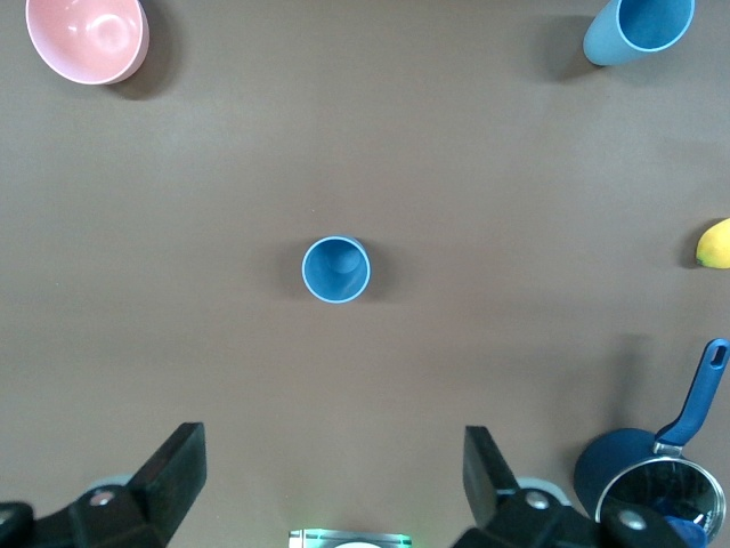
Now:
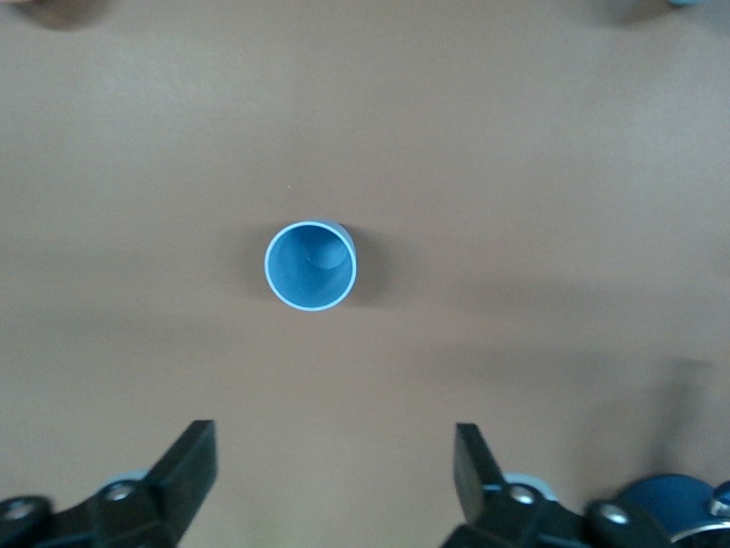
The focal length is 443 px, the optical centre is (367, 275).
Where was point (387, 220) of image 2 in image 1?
[390, 234]
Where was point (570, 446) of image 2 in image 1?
[545, 409]
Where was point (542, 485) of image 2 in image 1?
[524, 443]
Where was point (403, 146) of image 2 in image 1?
[400, 176]
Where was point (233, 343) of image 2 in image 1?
[271, 335]
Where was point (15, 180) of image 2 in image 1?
[99, 214]
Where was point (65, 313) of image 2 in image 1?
[136, 317]
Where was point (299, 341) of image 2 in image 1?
[324, 332]
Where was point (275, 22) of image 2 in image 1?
[300, 87]
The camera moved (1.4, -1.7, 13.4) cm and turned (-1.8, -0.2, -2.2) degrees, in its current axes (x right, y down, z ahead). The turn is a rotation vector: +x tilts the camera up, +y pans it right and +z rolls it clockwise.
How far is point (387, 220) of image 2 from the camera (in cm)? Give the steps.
In image 1: (390, 234)
Lens distortion: small
With the camera's turn undone = (390, 234) rotated by (1.8, 0.2, 2.2) degrees = (393, 221)
Parallax in x = 393 − 387 = 6 px, too small to triangulate
Estimated depth ≈ 47.0 cm
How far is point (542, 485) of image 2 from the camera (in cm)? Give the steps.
In image 1: (524, 443)
Lens distortion: small
With the camera's turn undone = (524, 443) rotated by (1.8, 0.2, 2.2) degrees = (518, 433)
Parallax in y = 433 − 485 = -52 px
Pixels from centre = 433 − 275 = 158 px
Depth = (focal length × move down − pixels from centre × move ahead) ÷ parallax = (443 × (-1.7) − 158 × 13.4) ÷ (-52) = (-753.1 − 2117.2) ÷ (-52) = -2870.3 ÷ (-52) = 55.2 cm
